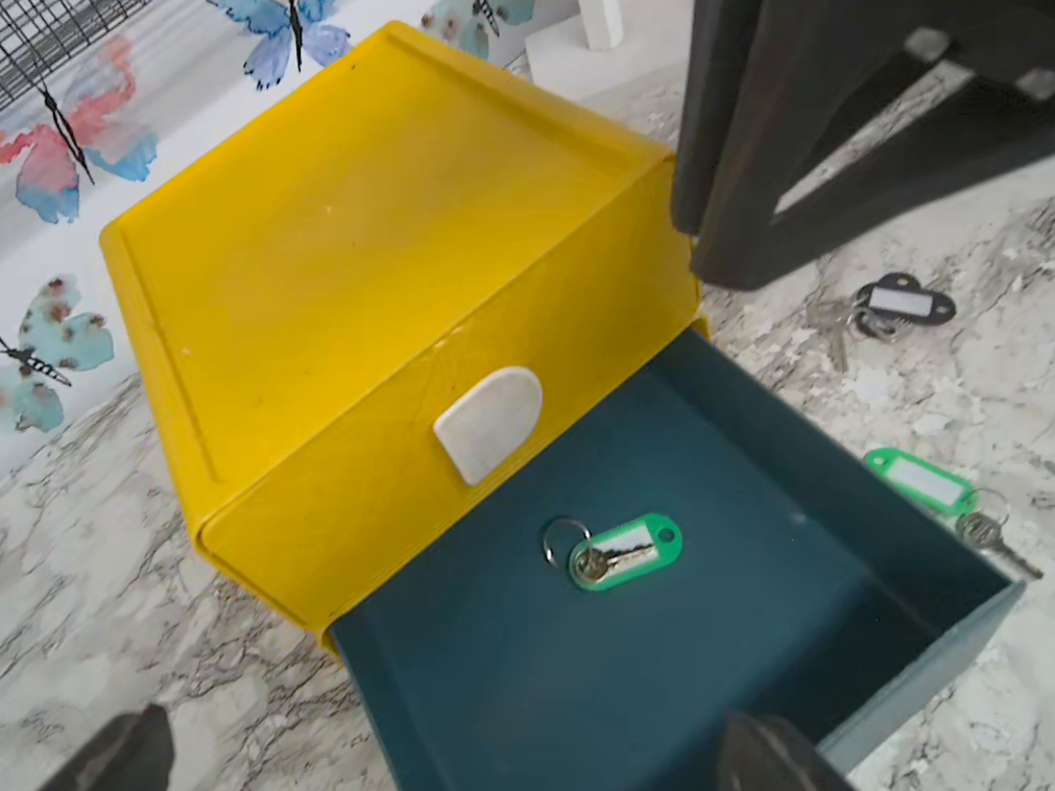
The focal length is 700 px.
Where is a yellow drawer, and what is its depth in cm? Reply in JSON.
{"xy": [425, 231], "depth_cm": 24.3}
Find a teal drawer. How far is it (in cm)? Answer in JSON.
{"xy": [550, 700], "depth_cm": 27.3}
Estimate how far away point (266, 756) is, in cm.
38.4
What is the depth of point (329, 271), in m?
0.249
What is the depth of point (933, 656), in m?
0.191
